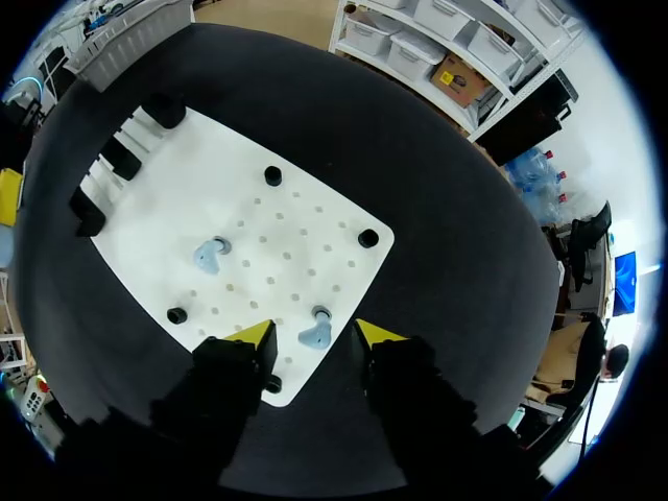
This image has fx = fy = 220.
<question>For the log: distance between the board @ (x=303, y=219) and pixel (x=432, y=175)? Report lengths in inches.</question>
<answer>about 5.1 inches</answer>
<question>Tell me the distance from the camera to the board @ (x=303, y=219). Report lengths in inches.</question>
<answer>about 5.9 inches</answer>
<question>Depth estimate for pixel (x=432, y=175), please. Report lengths in inches.</question>
<answer>about 7.2 inches</answer>
<question>How far away from the viewer does pixel (x=261, y=57) sit? Report lengths in inches.</question>
<answer>about 7.3 inches</answer>
